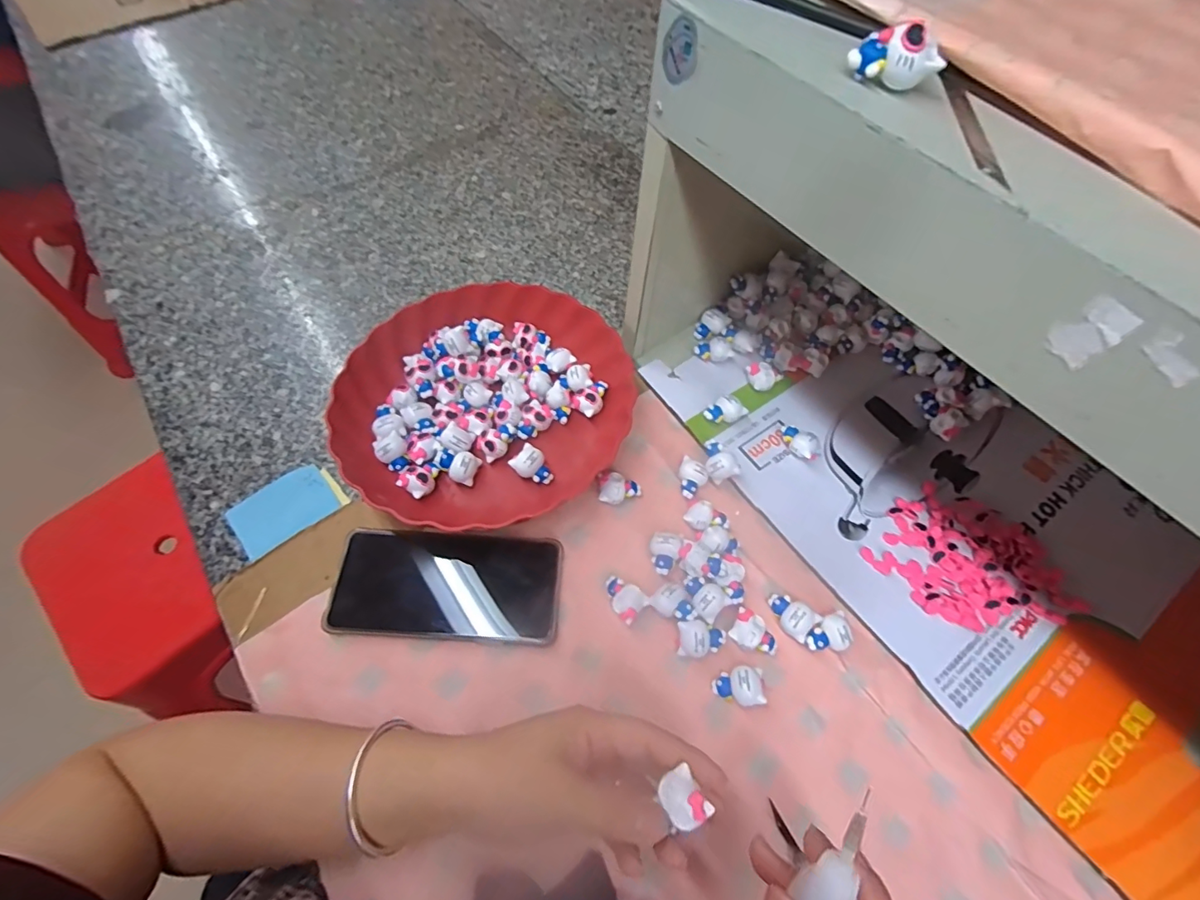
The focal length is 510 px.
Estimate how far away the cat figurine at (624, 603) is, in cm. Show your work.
Edge pixels: (606, 579), (640, 613)
Physical size ≈ 3.5 cm
Apparent size = √((640 - 606)² + (613 - 579)²) = 48 px
Distance = focal length × physical size / apparent size = 510 × 3.5 / 48 = 37.2 cm
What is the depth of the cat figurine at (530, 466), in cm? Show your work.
Edge pixels: (518, 452), (551, 482)
Physical size ≈ 3.7 cm
Apparent size = √((551 - 518)² + (482 - 452)²) = 45 px
Distance = focal length × physical size / apparent size = 510 × 3.7 / 45 = 41.9 cm
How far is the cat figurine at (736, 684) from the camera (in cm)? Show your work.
Edge pixels: (712, 686), (764, 686)
Physical size ≈ 3.6 cm
Apparent size = 764 - 712 = 52 px
Distance = focal length × physical size / apparent size = 510 × 3.6 / 52 = 35.3 cm
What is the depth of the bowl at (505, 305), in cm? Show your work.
Edge pixels: (327, 405), (634, 405)
Physical size ≈ 27.1 cm
Apparent size = 634 - 327 = 307 px
Distance = focal length × physical size / apparent size = 510 × 27.1 / 307 = 45.0 cm
